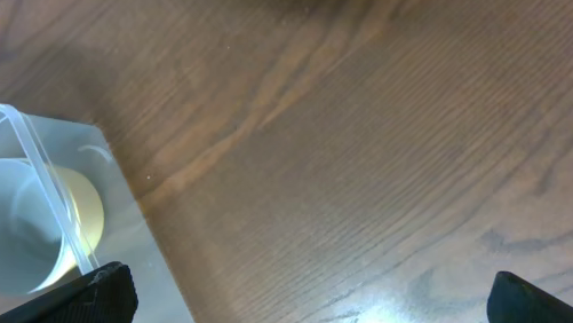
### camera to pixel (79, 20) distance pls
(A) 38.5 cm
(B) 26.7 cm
A

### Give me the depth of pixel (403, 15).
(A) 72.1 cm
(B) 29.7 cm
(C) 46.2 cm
B

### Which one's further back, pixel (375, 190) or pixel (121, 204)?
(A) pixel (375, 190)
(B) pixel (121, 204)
B

